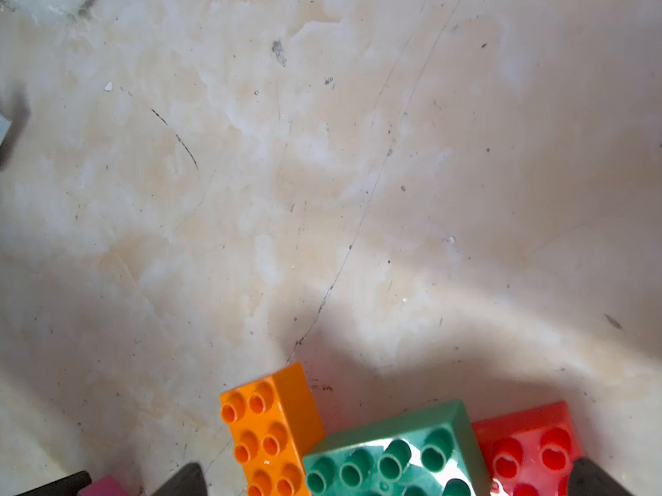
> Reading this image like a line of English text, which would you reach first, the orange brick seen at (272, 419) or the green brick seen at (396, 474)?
The orange brick.
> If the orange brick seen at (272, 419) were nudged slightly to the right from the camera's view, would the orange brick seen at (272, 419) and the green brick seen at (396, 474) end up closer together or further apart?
Closer together.
